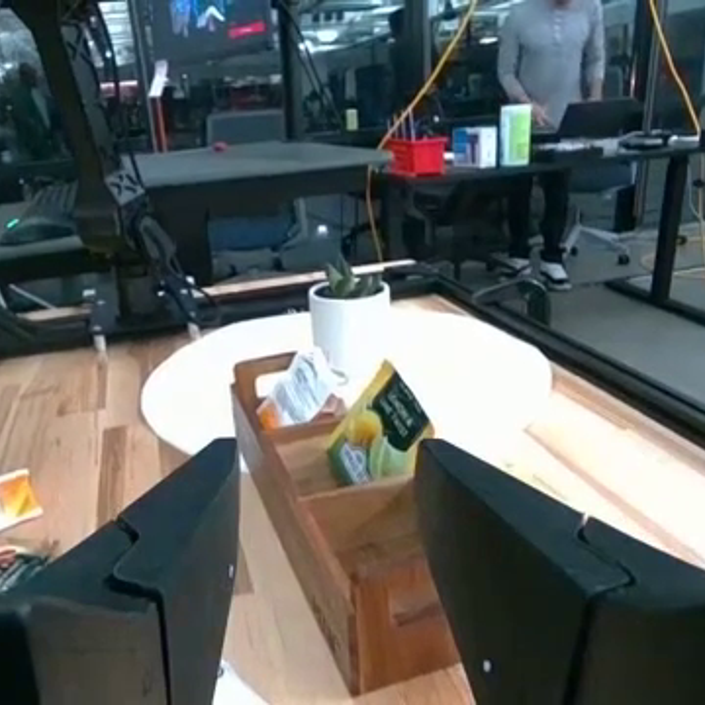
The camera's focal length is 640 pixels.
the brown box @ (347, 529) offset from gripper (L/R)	2.7 centimetres right
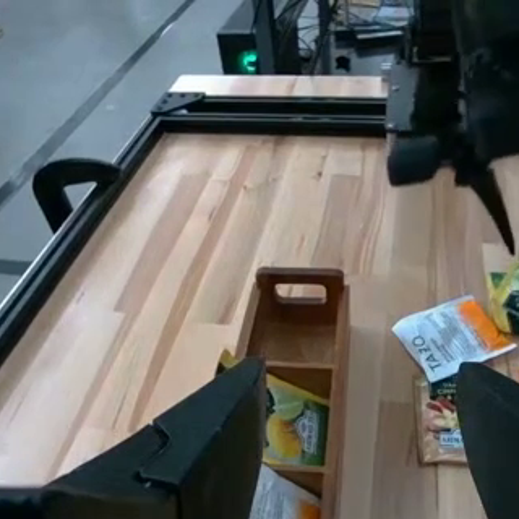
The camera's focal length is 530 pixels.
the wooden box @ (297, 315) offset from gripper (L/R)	3.4 centimetres left
